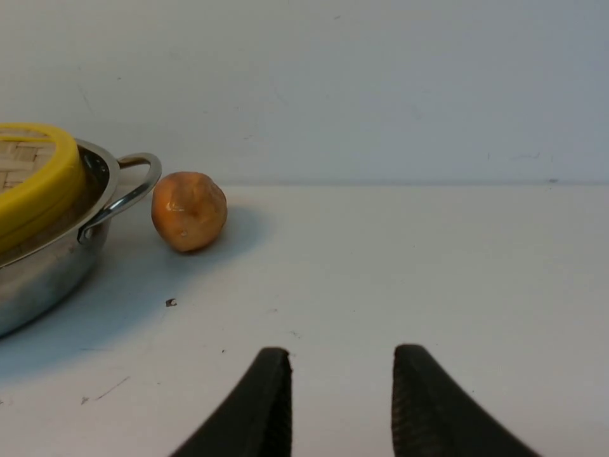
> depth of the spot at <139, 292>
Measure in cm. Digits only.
45.4
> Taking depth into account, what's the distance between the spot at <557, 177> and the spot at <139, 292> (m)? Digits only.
0.404
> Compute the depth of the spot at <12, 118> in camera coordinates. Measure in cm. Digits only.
61.7
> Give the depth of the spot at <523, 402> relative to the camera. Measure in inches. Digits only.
12.7
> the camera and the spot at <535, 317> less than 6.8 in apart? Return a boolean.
false
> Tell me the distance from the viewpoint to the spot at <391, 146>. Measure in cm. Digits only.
56.9
